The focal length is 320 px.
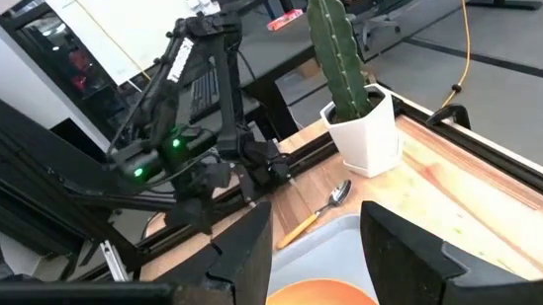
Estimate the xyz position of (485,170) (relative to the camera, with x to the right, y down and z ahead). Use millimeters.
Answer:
(369, 31, 525)

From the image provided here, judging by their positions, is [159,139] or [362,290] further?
[159,139]

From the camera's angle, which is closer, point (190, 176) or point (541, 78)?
point (190, 176)

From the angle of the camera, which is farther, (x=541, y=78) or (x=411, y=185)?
(x=541, y=78)

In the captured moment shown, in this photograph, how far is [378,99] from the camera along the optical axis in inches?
24.26

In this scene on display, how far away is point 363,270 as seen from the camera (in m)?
0.49

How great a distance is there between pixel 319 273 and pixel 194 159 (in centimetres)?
29.0

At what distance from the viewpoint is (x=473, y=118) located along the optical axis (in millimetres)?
1884

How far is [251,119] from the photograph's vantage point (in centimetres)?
108.9

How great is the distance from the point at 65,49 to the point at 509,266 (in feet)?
12.56

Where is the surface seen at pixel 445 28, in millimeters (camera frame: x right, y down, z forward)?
(1704, -1220, 3021)

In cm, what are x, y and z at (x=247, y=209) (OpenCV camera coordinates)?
(-5.5, 13.5, 75.4)

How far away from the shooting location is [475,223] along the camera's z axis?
46.1 centimetres

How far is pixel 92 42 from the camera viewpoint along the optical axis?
2.91 meters

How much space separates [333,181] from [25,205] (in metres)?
2.92

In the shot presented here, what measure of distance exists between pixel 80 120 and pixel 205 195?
136.14 inches

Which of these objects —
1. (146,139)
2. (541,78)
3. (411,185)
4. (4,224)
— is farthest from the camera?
(4,224)

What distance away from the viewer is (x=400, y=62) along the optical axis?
2886mm

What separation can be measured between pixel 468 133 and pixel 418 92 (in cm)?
198.5

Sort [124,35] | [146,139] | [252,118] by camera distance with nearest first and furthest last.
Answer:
[146,139], [252,118], [124,35]

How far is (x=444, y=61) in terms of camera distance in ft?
8.33

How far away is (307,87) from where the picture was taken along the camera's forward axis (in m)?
3.33

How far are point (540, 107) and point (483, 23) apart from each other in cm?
143.3
